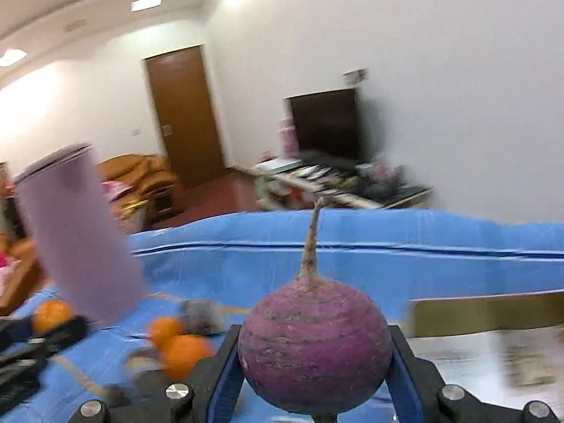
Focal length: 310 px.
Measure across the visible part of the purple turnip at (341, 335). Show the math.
Real span ~ 4.4 cm
Edges: (271, 292), (389, 365)
Span in pixels = sqrt((389 - 271)**2 + (365 - 292)**2) = 139 px
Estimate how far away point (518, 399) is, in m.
0.166
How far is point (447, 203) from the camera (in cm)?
145.1
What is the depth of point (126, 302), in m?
0.342
